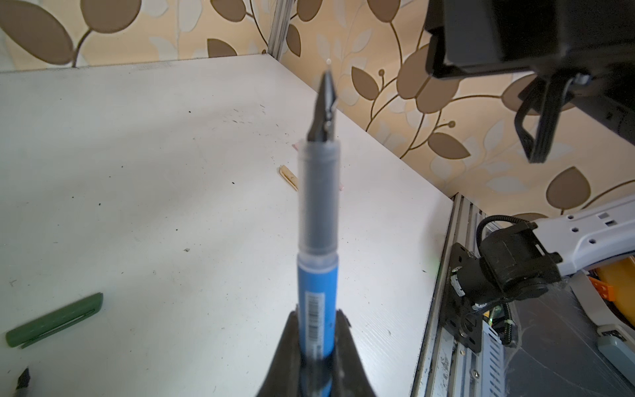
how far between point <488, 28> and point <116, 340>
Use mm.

It comes to 331 mm.

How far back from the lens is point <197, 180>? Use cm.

It's roughly 34.2 cm from the lens.

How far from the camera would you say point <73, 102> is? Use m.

Depth: 0.341 m.

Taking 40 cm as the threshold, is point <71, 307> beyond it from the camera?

No.

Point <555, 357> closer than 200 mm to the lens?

No.

